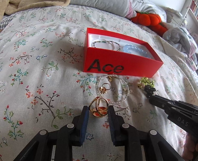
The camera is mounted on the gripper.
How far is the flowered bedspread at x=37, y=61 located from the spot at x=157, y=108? Roughly 264 mm
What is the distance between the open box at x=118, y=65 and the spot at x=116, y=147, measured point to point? Roughly 142 mm
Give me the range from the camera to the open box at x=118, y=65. Roughly 172 mm
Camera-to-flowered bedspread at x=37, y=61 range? Roughly 148 mm
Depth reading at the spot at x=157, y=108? Roughly 156 mm
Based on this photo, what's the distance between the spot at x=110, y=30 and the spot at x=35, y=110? Roughly 415 mm
